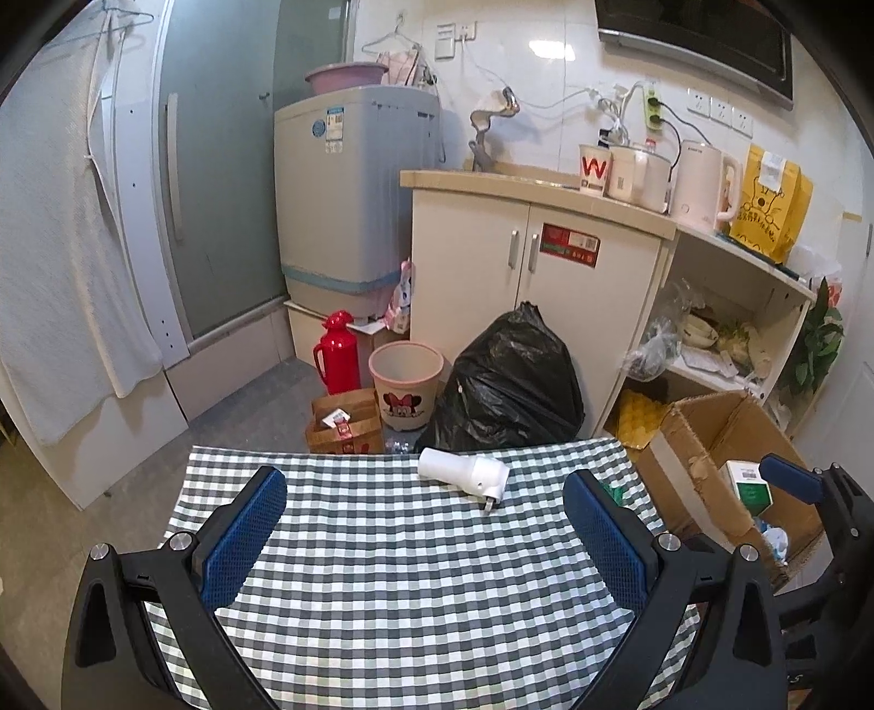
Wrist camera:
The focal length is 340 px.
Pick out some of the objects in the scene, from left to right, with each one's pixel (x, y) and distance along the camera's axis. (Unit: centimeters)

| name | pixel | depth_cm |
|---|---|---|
| red thermos flask | [336, 355] | 103.4 |
| gray washing machine | [344, 214] | 91.1 |
| cardboard box | [363, 434] | 80.7 |
| white handheld device | [484, 477] | 33.3 |
| black garbage bag | [515, 385] | 83.4 |
| white paper cup | [595, 161] | 60.4 |

